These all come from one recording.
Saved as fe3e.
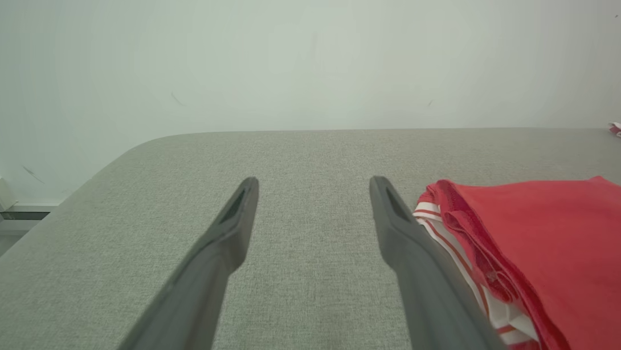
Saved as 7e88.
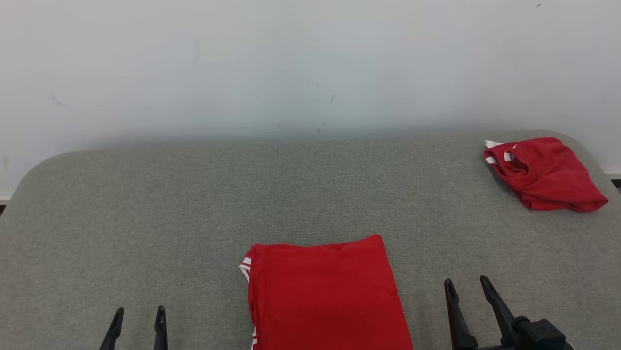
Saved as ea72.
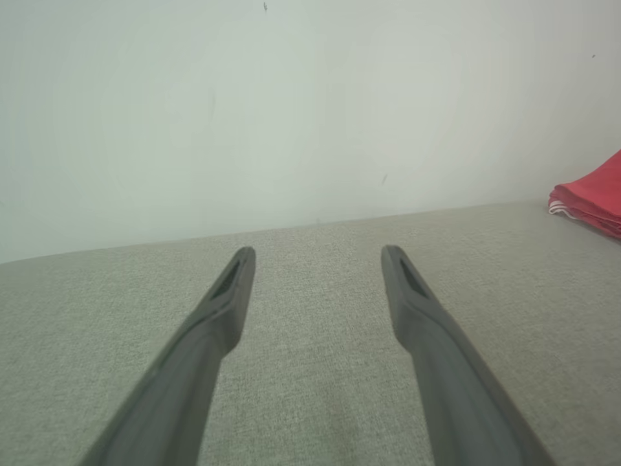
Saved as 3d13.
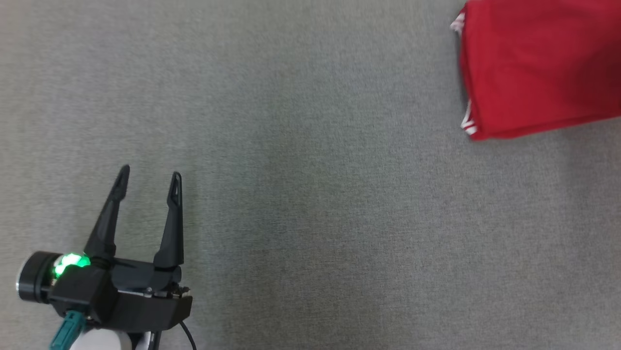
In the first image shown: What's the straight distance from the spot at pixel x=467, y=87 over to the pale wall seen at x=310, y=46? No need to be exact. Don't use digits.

thirty-seven centimetres

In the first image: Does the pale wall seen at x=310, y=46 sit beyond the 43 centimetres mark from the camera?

yes

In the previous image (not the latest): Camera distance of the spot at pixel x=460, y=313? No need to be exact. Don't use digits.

twenty-two centimetres

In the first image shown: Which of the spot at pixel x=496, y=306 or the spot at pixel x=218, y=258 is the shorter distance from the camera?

the spot at pixel x=218, y=258

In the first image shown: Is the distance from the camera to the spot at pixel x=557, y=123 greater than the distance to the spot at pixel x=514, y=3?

yes

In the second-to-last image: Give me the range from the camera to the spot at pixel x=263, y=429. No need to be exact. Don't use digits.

sixteen centimetres

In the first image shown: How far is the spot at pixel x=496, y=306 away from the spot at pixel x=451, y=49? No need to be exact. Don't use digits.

fifty-six centimetres

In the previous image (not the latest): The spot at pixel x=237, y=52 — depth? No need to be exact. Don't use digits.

forty-three centimetres

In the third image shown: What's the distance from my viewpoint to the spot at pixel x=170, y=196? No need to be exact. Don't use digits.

forty-nine centimetres

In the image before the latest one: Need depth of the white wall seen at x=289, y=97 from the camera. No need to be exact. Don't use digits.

forty-seven centimetres

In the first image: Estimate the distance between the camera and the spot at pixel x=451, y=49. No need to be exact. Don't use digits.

fifty-nine centimetres

